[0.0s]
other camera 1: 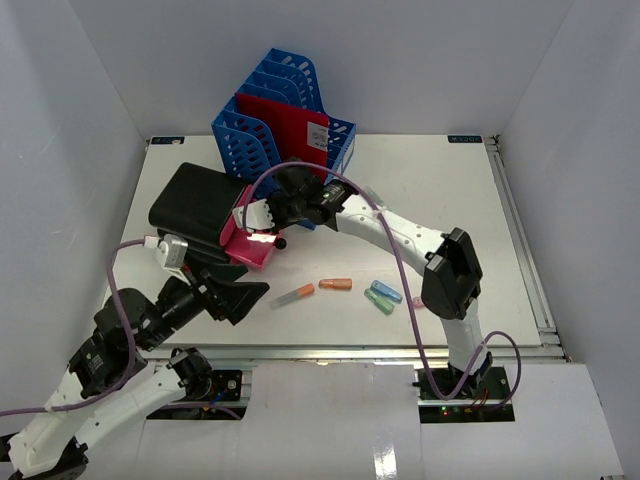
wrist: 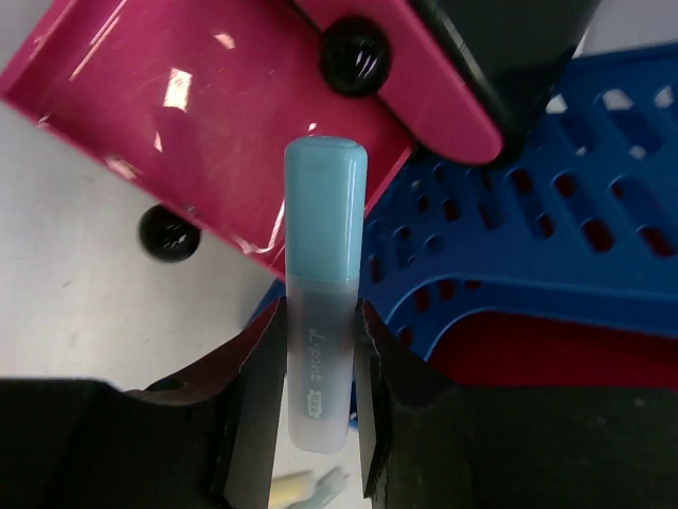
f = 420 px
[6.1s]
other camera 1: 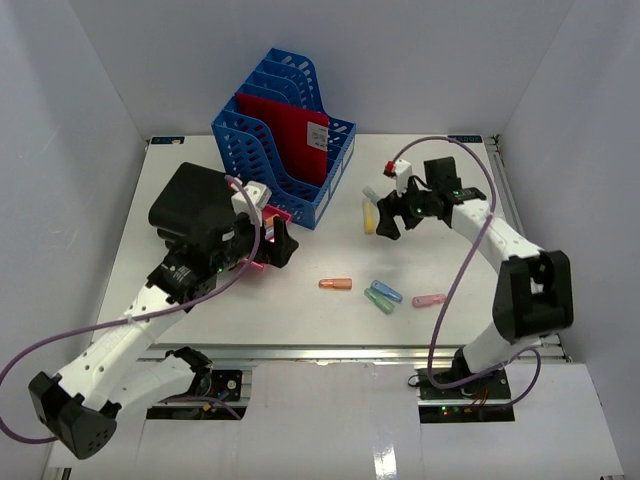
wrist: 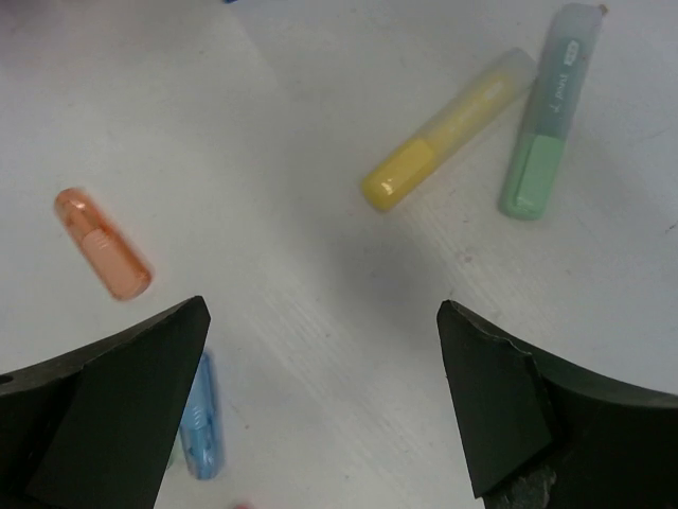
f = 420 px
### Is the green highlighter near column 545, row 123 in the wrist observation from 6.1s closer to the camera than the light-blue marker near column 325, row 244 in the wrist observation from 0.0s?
no

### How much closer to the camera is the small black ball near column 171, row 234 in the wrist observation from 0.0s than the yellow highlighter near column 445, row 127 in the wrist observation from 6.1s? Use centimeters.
3.7 centimetres

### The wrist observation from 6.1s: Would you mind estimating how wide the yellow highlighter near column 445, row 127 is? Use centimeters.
2.3 centimetres

